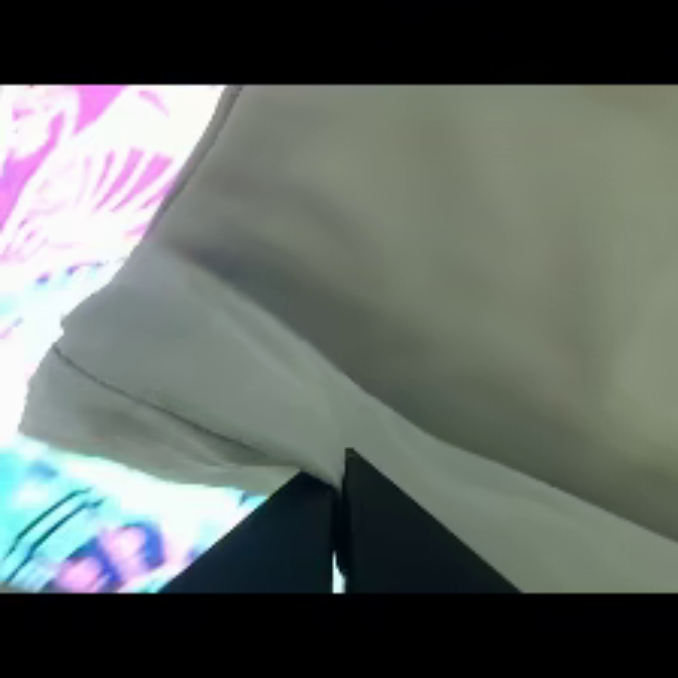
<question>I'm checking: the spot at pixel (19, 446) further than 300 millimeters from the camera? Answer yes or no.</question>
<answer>No</answer>
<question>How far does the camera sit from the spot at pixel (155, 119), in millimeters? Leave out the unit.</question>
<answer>229</answer>
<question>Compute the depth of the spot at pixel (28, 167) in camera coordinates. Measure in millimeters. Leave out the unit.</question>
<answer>233</answer>
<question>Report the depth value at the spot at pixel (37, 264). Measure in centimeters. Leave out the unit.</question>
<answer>23.8</answer>
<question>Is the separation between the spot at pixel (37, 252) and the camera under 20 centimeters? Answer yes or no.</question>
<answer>No</answer>
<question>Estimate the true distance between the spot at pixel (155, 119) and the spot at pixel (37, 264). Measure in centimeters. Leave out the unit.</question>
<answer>6.1</answer>
